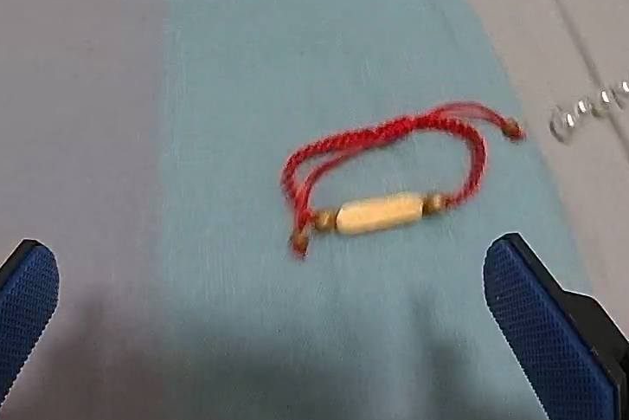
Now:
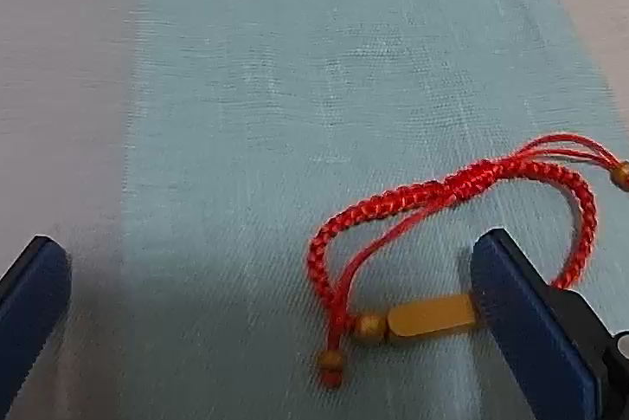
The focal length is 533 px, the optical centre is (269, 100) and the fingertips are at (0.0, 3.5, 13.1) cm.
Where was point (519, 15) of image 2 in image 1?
[438, 17]
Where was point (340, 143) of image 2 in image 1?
[305, 102]
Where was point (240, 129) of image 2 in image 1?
[237, 95]
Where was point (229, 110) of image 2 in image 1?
[229, 83]
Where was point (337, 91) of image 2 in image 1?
[304, 70]
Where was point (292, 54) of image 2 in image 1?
[274, 45]
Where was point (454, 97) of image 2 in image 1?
[387, 73]
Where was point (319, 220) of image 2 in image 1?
[290, 152]
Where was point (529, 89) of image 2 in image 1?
[442, 69]
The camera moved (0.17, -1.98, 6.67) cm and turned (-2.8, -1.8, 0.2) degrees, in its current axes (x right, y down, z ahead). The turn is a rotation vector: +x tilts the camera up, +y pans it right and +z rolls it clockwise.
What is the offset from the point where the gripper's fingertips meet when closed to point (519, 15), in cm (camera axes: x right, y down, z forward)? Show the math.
In image 1: (438, 17)
Lens distortion: too large to triangulate
Estimated depth ≈ 16.1 cm
Right of the camera ≈ 8.3 cm
Down from the camera ≈ -2.8 cm
Offset = (right, down, depth) - fingertips = (8.3, -2.8, 16.1) - (0.0, 3.5, 13.1) = (8.3, -6.3, 3.0) cm
Between the fingers? no
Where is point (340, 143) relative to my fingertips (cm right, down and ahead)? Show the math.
In image 1: (305, 102)
Lens distortion: small
Corrected for the turn = (305, 102) rotated by (2.8, 1.8, -0.2) degrees = (322, 76)
Disparity in y = 76 - 143 = -67 px
Pixels from centre = 76 - 100 = -24 px
Depth = (focal length · move down - pixels from centre · move ahead) / disparity = (533 · (-1.98) - (-24) · 6.67) / (-67) = (-1055.34 - (-160.08)) / (-67) = -895.26 / (-67) = 13.4 cm
Right of the camera = (x - centre x) · depth / focal length = (340 - 269) · 13.4 / 533 = 1.8 cm
Down from the camera = (y - centre y) · depth / focal length = (143 - 100) · 13.4 / 533 = 1.1 cm
Offset = (right, down, depth) - fingertips = (1.8, 1.1, 13.4) - (0.0, 3.5, 13.1) = (1.8, -2.4, 0.3) cm
Between the fingers? no
